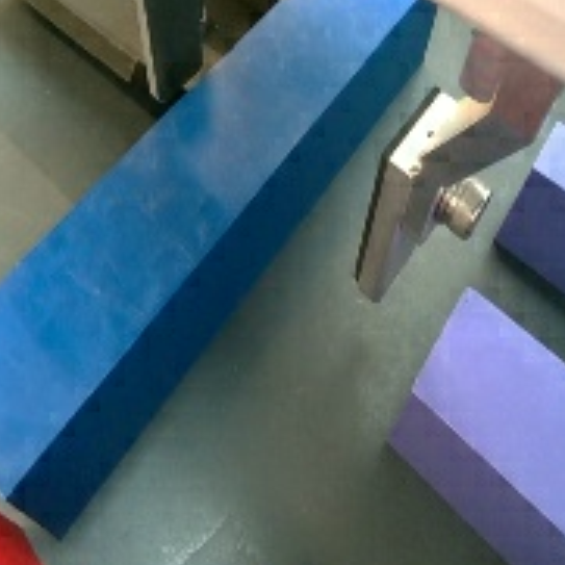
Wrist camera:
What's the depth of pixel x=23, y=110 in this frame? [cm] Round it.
approx. 20 centimeters
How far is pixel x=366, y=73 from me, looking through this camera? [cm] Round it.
approx. 17 centimeters
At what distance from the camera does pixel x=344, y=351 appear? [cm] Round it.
approx. 16 centimeters
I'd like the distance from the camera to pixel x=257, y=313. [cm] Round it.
approx. 17 centimeters
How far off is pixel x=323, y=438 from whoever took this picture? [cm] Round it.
approx. 15 centimeters
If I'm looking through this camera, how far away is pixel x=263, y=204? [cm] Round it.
approx. 15 centimeters
